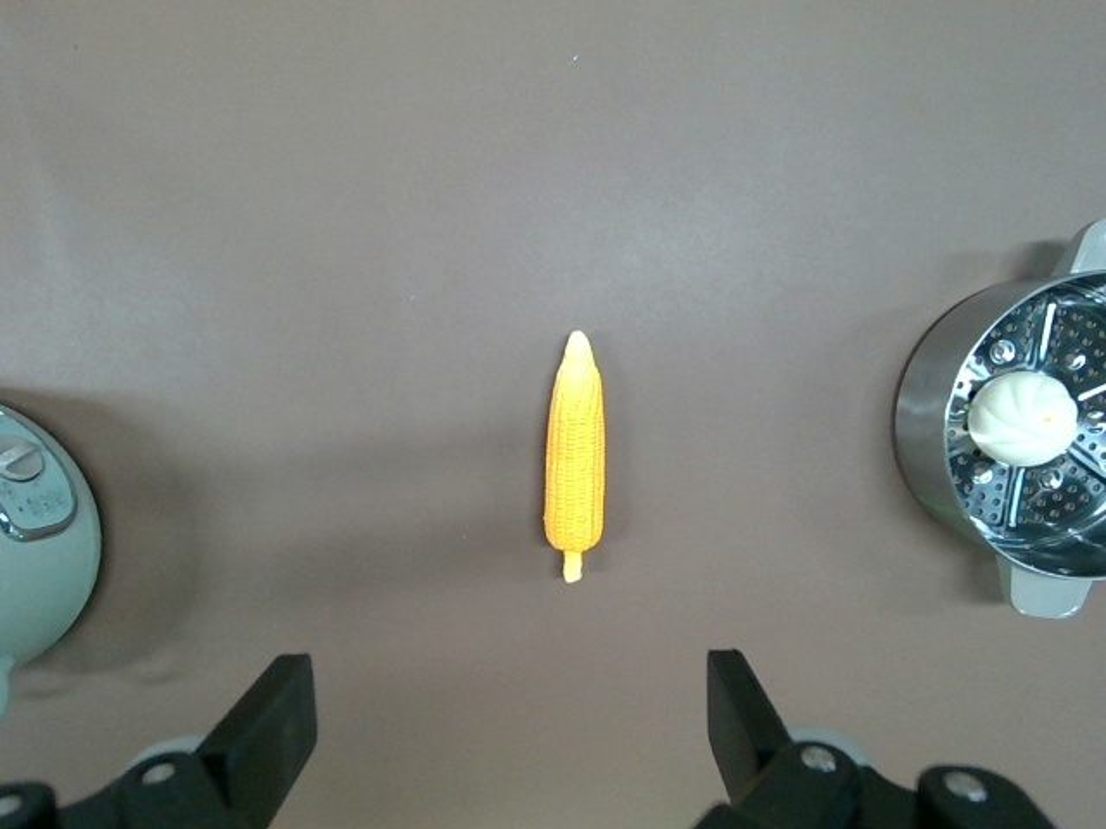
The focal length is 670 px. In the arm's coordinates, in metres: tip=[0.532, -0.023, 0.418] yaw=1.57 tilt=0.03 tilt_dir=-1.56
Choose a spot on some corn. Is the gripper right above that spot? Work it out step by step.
Corn: pixel (574, 444)
Going straight down, the gripper lands at: (552, 434)
Gap right in the image ≈ 0.018 m
Gap up in the image ≈ -0.008 m
Image right, in the arm's axes = (cos(yaw), sin(yaw)) = (cos(1.57), sin(1.57)) = (0.001, 1.000)
Image up, in the arm's axes = (-sin(yaw), cos(yaw)) = (-1.000, 0.001)
Move = gap right * image right + gap up * image up = 0.018 * (0.001, 1.000) + (-0.008) * (-1.000, 0.001) = (0.008, 0.018) m
New position = tip + move = (0.532, -0.023) + (0.008, 0.018) = (0.540, -0.005) m
Distance to move = sqrt(0.008^2 + 0.018^2) = 0.01970 m
Lined up (within 0.02 m)? 0.01970 < 0.02, so yes
